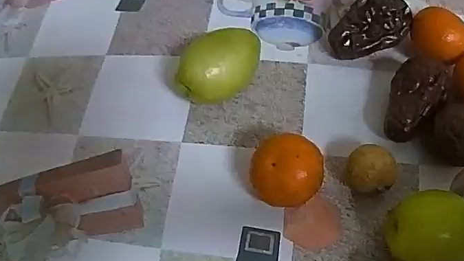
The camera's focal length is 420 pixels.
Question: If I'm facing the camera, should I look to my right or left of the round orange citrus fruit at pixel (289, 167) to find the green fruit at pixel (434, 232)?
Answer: left

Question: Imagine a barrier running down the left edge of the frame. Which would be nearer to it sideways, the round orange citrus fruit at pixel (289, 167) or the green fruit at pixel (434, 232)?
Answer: the round orange citrus fruit

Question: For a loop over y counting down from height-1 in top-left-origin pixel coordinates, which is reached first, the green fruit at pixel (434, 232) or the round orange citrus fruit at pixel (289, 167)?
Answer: the green fruit

